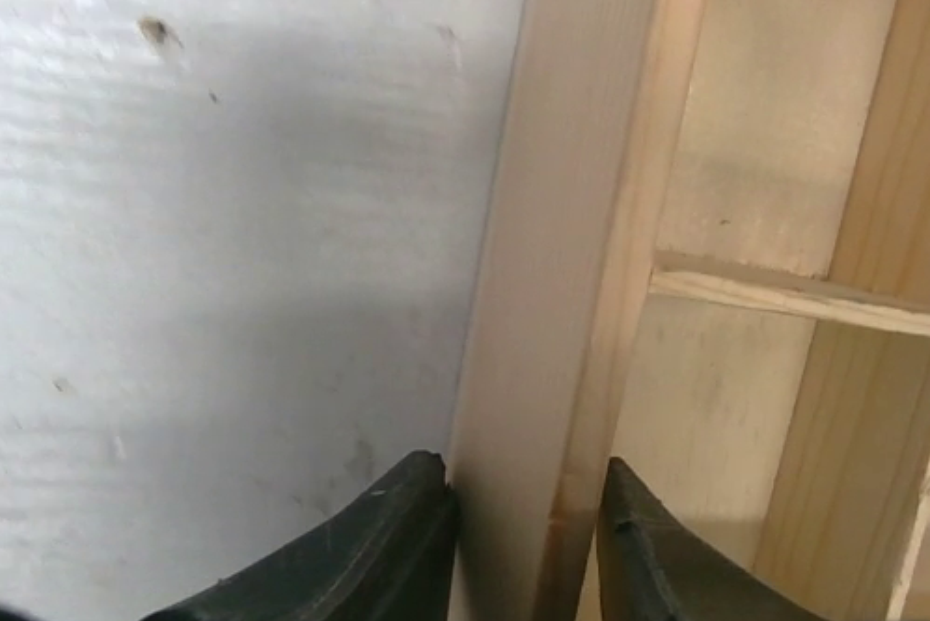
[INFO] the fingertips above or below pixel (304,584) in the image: above
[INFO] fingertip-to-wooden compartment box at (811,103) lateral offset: 5.9 cm right
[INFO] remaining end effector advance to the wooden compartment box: 6.7 cm
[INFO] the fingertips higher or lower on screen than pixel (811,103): lower
